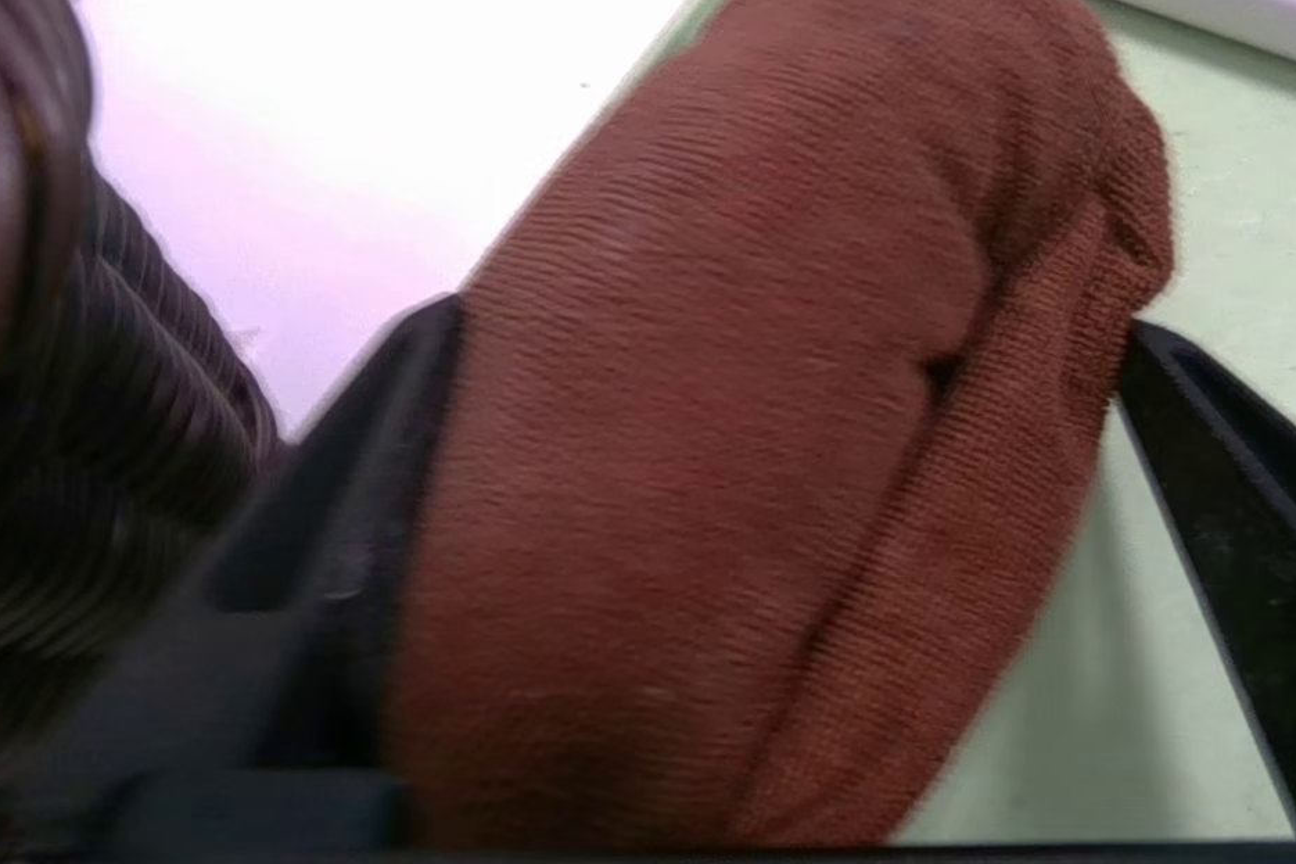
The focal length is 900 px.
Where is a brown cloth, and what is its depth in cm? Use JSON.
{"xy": [807, 293], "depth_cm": 9.5}
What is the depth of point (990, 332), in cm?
10.8
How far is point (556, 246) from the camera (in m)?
0.097
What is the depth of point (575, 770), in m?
0.083
